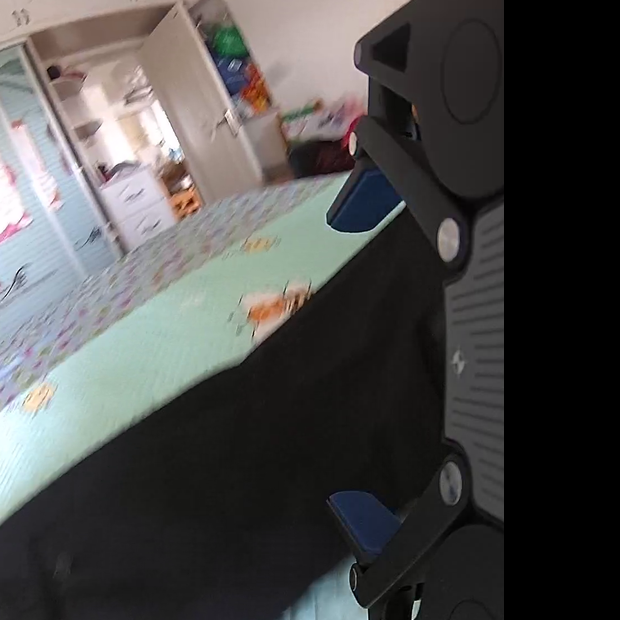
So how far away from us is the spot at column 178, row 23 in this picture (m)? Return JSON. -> {"result_m": 2.48}
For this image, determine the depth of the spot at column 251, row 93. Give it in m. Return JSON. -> {"result_m": 2.76}
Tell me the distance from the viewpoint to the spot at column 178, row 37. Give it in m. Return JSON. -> {"result_m": 2.58}
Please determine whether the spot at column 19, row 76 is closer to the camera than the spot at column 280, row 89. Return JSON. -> {"result": true}
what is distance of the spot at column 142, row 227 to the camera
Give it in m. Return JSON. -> {"result_m": 2.49}
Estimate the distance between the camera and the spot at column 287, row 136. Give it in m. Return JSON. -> {"result_m": 2.49}
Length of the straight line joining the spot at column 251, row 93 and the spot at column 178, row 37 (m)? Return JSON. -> {"result_m": 0.72}
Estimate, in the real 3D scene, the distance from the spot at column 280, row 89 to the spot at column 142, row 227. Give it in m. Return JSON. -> {"result_m": 1.34}
